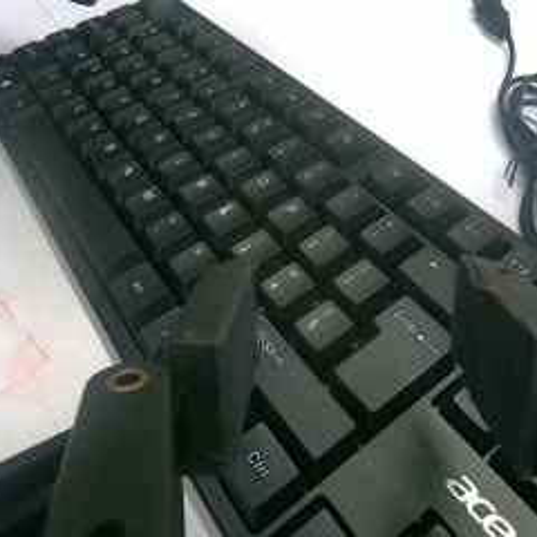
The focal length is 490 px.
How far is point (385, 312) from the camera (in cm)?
14.6
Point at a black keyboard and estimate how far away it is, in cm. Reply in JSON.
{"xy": [193, 164], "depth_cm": 19.4}
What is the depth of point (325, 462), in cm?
12.4
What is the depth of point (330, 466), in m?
0.12
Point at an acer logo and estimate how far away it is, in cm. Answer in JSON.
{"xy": [482, 509], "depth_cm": 11.7}
